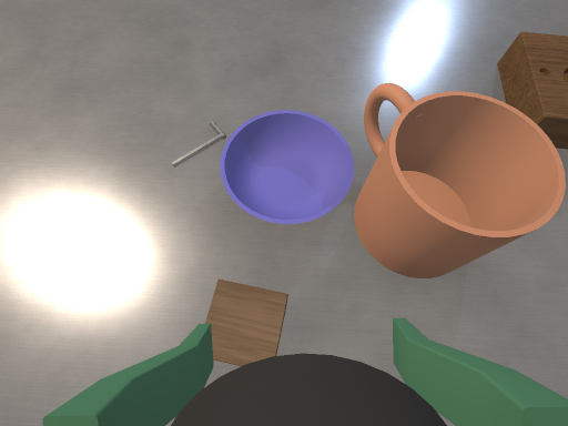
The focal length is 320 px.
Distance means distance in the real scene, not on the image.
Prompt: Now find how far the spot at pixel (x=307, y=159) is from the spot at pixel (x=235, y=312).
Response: Approx. 12.9 centimetres

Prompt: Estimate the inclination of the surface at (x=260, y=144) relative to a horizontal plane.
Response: Approx. 46 deg

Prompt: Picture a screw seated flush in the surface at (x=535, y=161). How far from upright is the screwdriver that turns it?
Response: Approx. 90 deg

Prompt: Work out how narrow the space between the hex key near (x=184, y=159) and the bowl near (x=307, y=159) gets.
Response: Approx. 2.5 centimetres

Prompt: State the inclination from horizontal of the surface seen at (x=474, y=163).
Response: Approx. 90 deg

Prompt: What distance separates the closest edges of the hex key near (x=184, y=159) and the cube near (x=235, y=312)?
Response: Approx. 10.3 centimetres

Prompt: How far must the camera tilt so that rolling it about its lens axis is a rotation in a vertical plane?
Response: Approx. 66 deg

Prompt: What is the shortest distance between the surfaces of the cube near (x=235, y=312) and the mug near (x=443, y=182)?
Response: Approx. 6.6 centimetres

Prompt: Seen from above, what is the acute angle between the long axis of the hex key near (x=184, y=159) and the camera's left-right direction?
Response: Approx. 38 deg

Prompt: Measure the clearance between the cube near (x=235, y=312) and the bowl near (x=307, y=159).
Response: Approx. 4.3 centimetres

